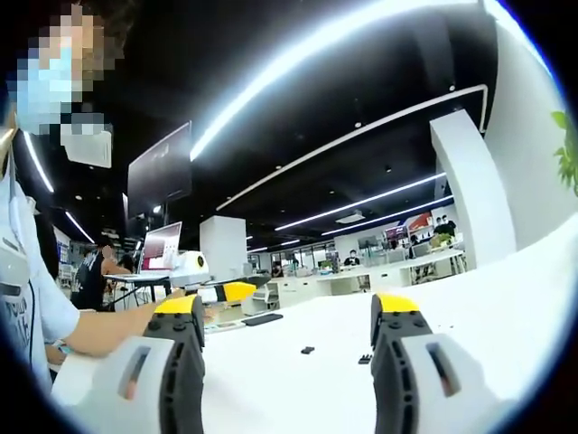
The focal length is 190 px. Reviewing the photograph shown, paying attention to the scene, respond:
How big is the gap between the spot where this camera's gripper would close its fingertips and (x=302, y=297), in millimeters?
2963

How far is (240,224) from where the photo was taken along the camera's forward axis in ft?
17.95

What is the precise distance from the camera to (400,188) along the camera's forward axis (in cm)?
465.9

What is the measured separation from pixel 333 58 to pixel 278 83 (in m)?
0.76

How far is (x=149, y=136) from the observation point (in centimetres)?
211.0

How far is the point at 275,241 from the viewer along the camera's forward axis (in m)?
5.32

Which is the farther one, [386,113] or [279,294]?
[279,294]

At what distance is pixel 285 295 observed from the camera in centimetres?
299.5

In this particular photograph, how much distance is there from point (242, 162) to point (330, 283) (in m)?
2.67

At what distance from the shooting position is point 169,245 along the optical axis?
74.2cm

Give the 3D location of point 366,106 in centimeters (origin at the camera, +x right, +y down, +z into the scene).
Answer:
(116.4, -161.1, 232.0)

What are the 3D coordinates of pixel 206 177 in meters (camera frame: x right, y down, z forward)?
(-1.686, -0.763, 3.623)

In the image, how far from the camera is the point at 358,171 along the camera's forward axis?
3971 millimetres

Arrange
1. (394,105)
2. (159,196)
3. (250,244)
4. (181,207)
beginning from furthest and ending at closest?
(250,244), (181,207), (394,105), (159,196)

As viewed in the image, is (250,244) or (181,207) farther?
(250,244)

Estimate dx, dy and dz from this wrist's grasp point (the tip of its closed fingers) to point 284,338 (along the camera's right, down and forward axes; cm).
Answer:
(-1.9, 26.6, 28.9)

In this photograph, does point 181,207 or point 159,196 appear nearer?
point 159,196

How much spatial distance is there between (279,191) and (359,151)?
2.07m

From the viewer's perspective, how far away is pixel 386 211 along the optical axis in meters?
5.46

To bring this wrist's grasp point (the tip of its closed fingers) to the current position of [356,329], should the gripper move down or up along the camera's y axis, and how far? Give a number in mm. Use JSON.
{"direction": "down", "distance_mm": 237}

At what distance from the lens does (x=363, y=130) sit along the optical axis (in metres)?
2.55

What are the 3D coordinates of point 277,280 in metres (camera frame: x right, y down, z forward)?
(-0.188, 1.217, 3.344)

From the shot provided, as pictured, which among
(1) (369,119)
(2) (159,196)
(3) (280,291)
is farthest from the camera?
(3) (280,291)

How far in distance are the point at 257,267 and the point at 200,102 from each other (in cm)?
439.7

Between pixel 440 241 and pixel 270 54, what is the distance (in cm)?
601.6

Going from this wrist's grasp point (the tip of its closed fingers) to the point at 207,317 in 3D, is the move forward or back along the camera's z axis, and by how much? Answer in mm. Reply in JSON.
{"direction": "forward", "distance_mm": 165}

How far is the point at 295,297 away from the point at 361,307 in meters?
2.49
